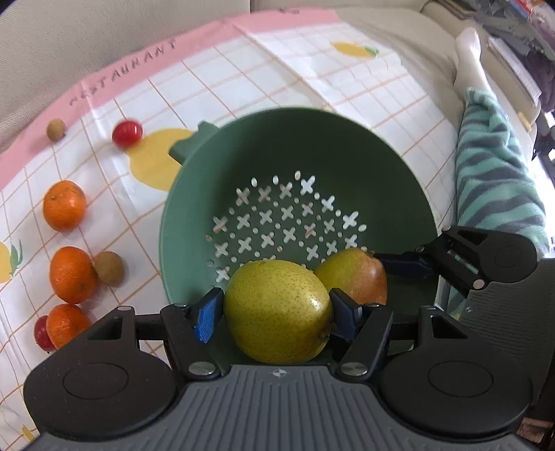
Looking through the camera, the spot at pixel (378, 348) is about 0.068m away.
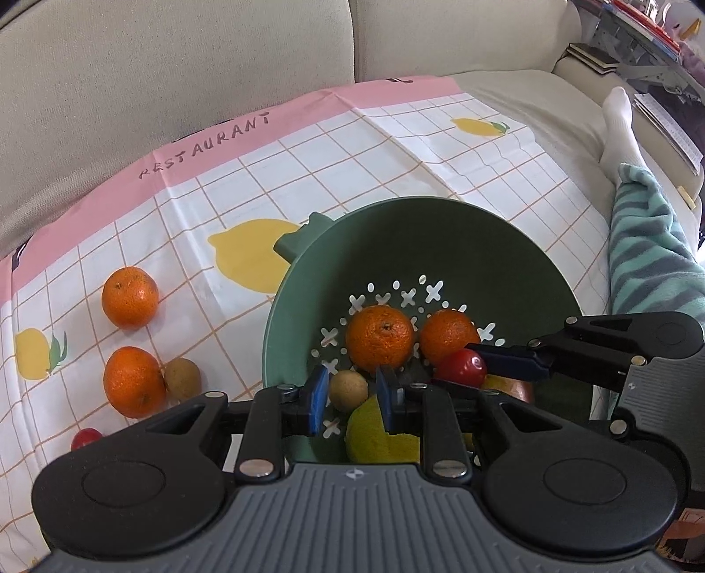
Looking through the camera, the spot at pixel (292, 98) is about 0.401m away.
